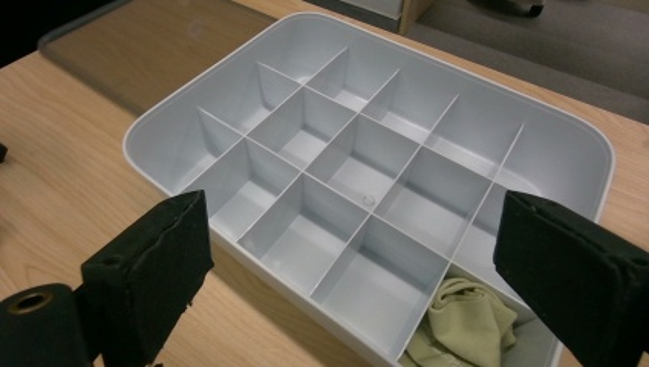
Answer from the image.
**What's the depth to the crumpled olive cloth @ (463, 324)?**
Approx. 20.7 centimetres

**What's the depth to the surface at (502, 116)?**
Approx. 29.4 centimetres

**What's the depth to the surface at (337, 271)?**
Approx. 23.8 centimetres

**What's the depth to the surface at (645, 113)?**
Approx. 119.0 centimetres

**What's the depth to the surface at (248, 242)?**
Approx. 23.8 centimetres

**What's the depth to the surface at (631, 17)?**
Approx. 155.5 centimetres

